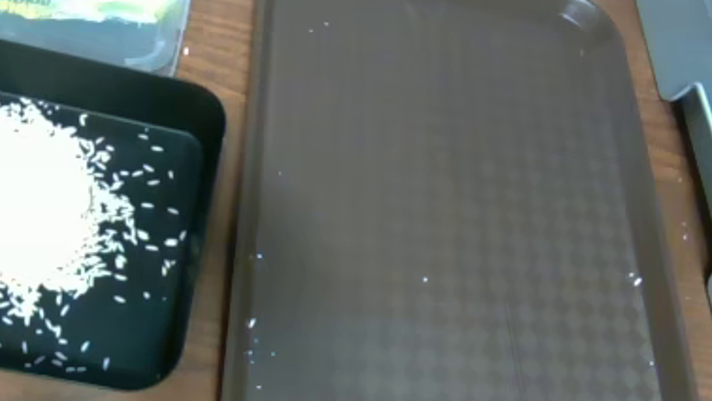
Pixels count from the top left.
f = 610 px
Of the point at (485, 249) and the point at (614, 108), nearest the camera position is the point at (485, 249).
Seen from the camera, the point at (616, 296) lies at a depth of 441 millimeters.
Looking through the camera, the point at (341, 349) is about 361 millimeters away.
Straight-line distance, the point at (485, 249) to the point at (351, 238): 93 millimeters.
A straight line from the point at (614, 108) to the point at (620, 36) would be 66 millimeters long.
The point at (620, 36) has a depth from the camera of 543 millimeters.
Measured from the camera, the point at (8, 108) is 359 millimeters away.
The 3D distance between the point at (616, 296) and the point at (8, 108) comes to 419 millimeters.
